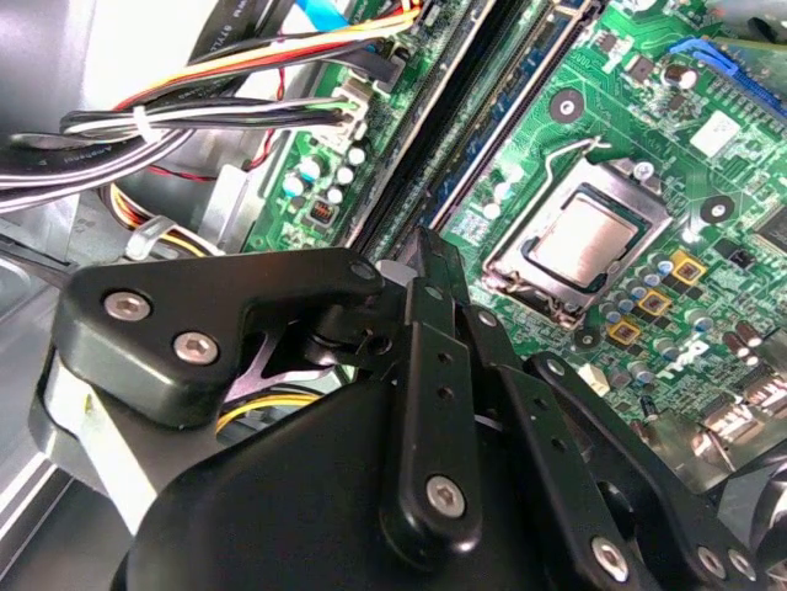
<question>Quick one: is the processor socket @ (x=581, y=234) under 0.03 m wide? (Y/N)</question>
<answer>N</answer>
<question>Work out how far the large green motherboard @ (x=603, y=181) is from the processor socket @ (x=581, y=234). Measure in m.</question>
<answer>0.022 m</answer>
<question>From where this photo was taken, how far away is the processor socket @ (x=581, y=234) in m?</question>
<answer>0.192 m</answer>
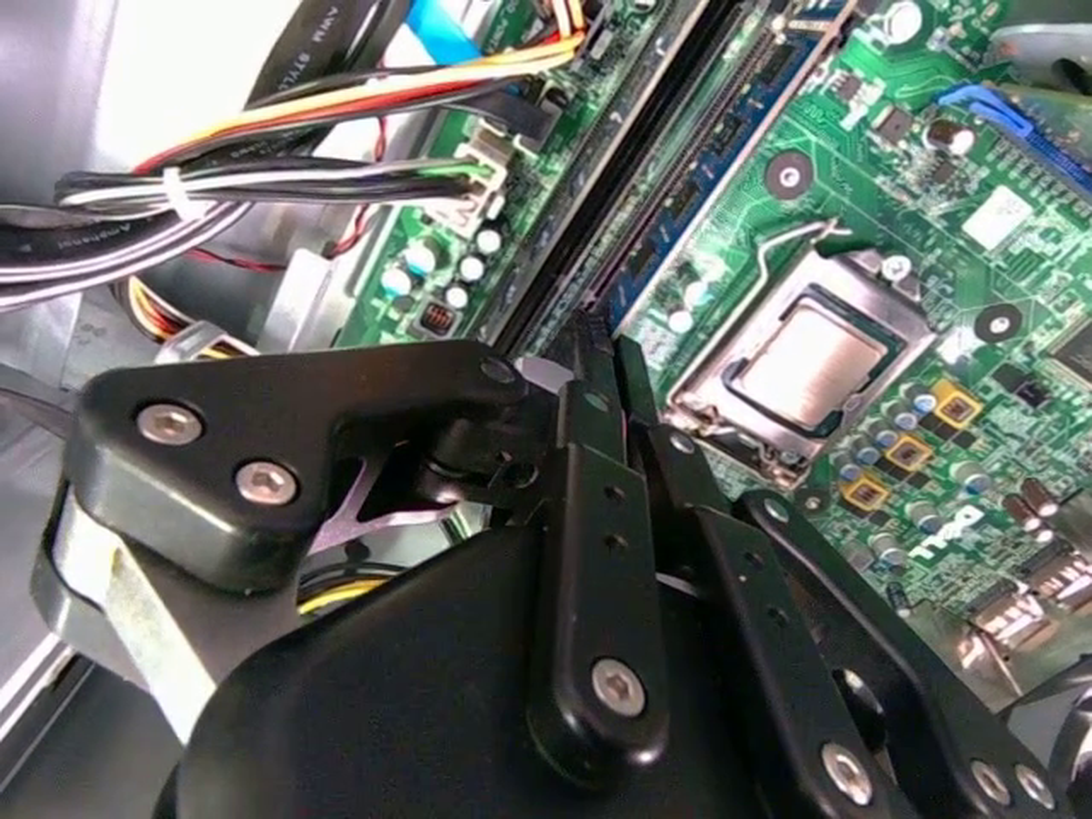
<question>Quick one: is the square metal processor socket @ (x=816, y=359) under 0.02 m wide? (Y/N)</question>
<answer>N</answer>
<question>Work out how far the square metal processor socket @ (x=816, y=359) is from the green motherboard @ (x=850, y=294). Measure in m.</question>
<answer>0.020 m</answer>
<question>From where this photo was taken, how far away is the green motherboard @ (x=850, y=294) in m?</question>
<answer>0.178 m</answer>
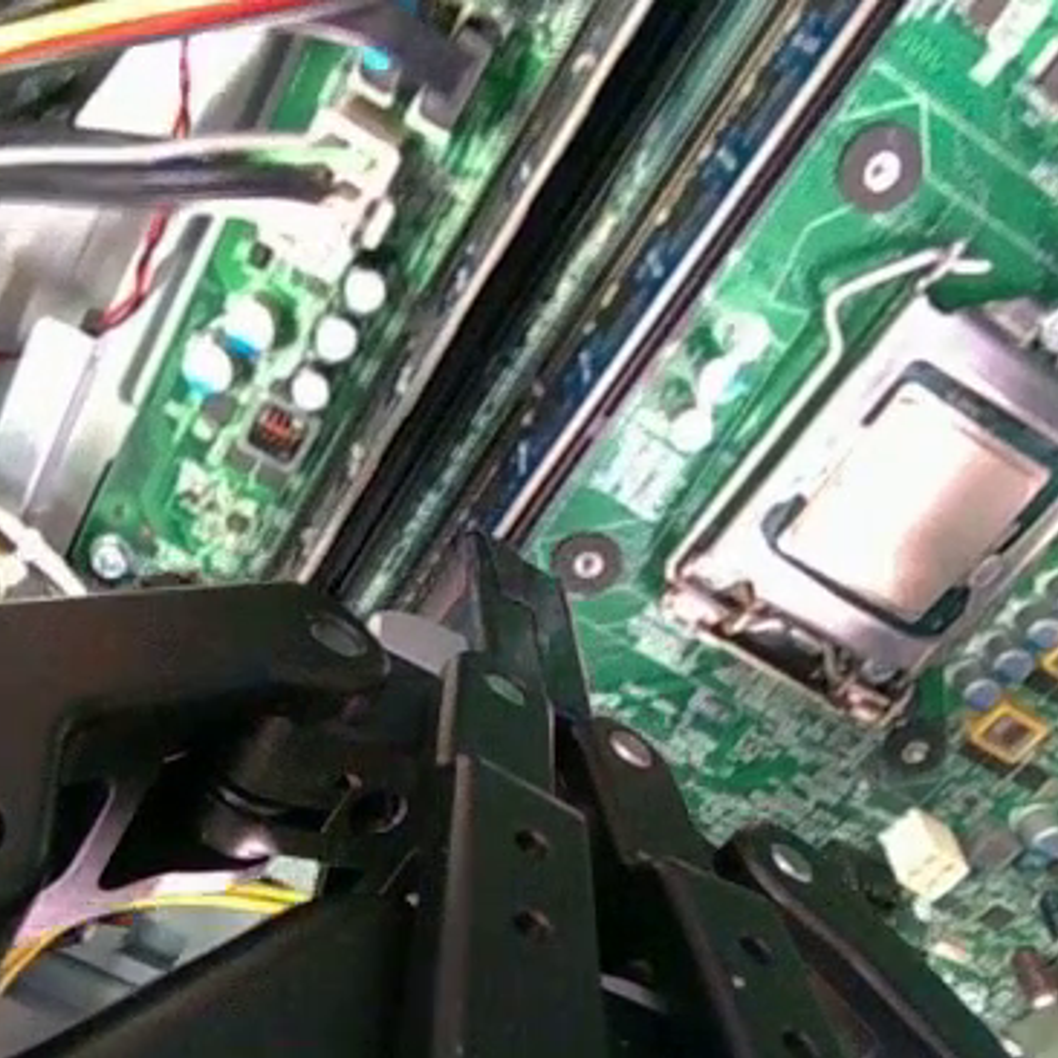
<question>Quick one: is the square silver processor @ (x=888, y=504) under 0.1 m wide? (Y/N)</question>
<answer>Y</answer>
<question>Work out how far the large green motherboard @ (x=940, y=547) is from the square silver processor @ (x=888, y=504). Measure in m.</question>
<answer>0.013 m</answer>
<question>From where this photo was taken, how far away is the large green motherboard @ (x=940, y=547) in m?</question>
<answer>0.189 m</answer>
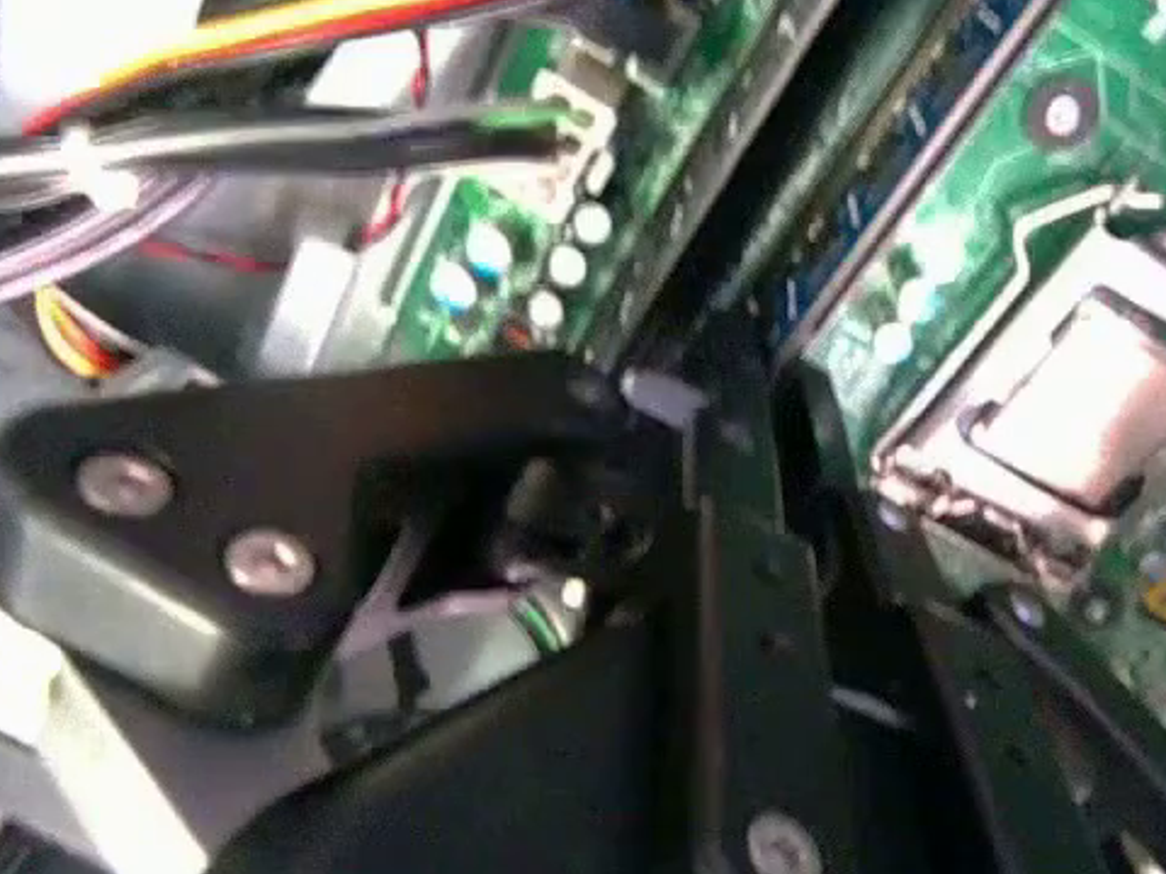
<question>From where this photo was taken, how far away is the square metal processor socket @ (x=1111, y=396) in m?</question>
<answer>0.172 m</answer>
